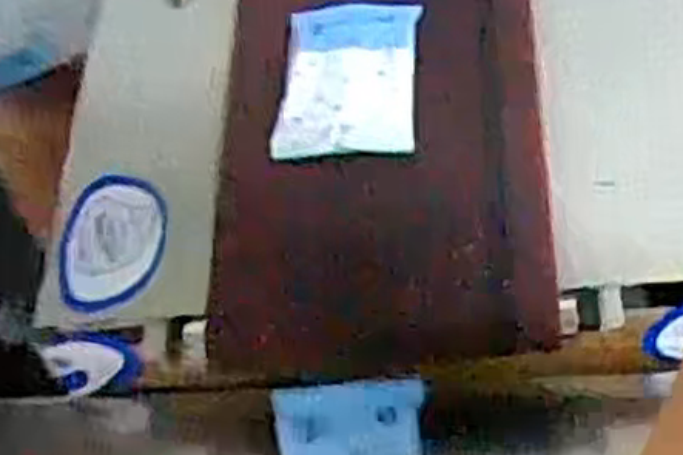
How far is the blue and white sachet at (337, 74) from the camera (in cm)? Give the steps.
Edges: (343, 4), (343, 158)
True size ≈ 9.8 cm
Apparent size = 158 - 4 = 154 px
Focal length ≈ 1120 px
Distance = focal length * true size / apparent size = 1120 * 9.8 / 154 = 71.3 cm
